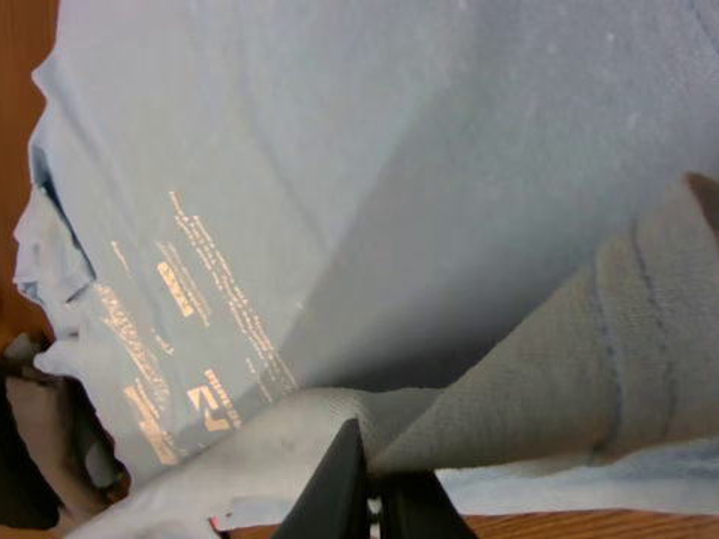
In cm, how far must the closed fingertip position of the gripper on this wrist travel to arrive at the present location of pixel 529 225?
9.2

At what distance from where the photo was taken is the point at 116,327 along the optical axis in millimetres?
451

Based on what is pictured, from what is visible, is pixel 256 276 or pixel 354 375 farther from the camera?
pixel 256 276

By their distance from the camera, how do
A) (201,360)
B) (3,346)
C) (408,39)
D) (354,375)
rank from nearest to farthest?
(408,39) < (354,375) < (201,360) < (3,346)

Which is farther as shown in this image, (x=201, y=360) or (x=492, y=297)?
(x=201, y=360)

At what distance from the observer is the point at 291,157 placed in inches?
8.48

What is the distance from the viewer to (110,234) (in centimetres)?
38.2

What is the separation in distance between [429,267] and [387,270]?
0.02 meters

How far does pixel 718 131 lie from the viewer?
0.11m

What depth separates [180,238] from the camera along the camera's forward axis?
0.31 m

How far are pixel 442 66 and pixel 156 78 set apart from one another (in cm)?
17.9

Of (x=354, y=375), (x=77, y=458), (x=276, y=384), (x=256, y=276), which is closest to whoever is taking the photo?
(x=354, y=375)

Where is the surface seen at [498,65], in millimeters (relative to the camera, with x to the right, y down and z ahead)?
(41, -60, 142)

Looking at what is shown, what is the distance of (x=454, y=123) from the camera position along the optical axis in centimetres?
15.8

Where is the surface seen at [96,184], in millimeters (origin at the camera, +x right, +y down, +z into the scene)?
(-196, -63, 367)

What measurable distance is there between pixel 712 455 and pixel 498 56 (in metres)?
0.13

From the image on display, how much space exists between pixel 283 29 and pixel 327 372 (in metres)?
0.16

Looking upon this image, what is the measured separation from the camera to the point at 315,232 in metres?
0.22

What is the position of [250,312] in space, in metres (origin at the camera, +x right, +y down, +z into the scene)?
(-0.063, 0.025, 0.284)

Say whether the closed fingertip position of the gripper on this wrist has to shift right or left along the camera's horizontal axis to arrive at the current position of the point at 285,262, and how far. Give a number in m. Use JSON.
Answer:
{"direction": "left", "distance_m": 0.040}

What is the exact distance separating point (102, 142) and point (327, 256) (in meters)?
0.21

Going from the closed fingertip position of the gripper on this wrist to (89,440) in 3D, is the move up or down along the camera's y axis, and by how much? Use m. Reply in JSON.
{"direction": "down", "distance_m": 0.186}

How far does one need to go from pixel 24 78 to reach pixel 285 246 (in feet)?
1.00

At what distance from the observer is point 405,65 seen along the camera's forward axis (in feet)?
0.53

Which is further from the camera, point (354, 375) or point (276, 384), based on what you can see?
point (276, 384)

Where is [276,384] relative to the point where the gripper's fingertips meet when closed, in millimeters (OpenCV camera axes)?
(-52, 34, 199)

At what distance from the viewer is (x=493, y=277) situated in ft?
0.55
